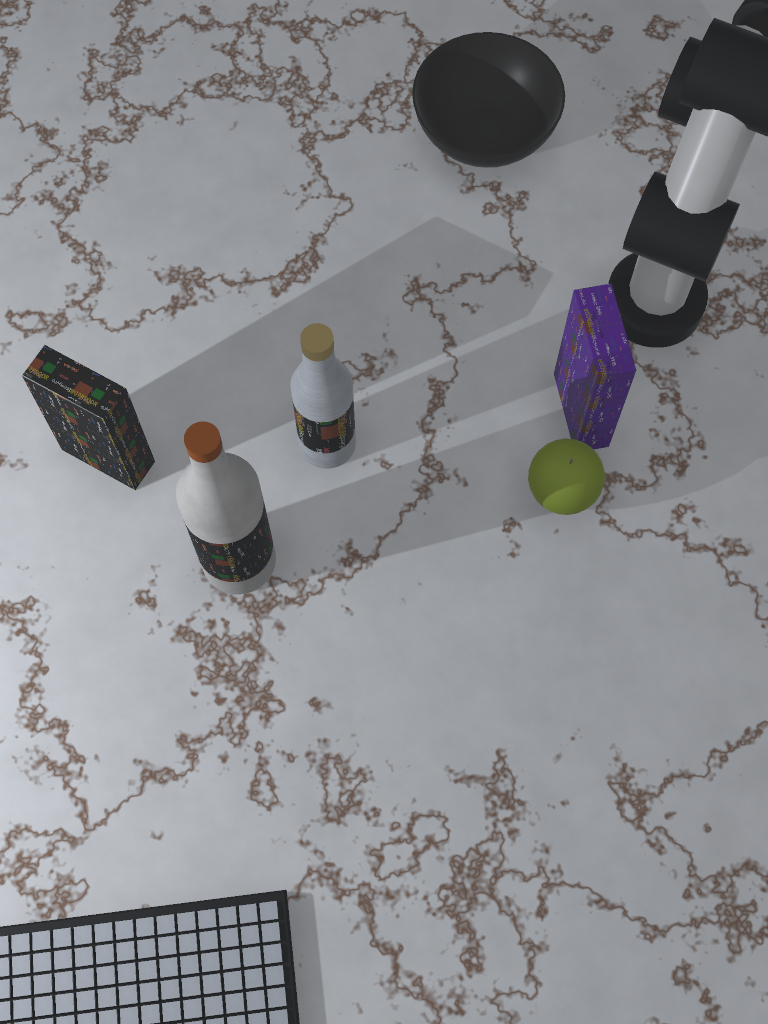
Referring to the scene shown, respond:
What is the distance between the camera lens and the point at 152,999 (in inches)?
49.72

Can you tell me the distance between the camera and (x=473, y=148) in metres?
1.61

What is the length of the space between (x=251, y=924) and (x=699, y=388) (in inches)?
28.34

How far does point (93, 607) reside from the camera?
141.5 centimetres

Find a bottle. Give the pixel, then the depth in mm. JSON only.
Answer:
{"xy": [323, 401], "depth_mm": 1330}

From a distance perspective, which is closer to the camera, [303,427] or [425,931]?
[425,931]

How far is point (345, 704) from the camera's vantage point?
4.520 feet

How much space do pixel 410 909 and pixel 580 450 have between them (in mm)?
474

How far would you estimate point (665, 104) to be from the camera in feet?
4.52

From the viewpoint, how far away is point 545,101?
1.60m

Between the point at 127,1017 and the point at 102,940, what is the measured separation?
0.07 meters

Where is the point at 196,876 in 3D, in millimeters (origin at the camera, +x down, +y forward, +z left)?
(343, 1319, 176)

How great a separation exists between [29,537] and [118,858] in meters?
0.34

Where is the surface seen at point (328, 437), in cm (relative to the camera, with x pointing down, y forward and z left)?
(-7.4, 139.6, 5.5)

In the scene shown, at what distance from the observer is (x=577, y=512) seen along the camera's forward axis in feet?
4.65

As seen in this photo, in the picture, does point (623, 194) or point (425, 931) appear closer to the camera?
point (425, 931)

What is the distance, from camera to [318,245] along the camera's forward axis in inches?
61.70

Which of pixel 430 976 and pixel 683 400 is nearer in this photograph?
pixel 430 976
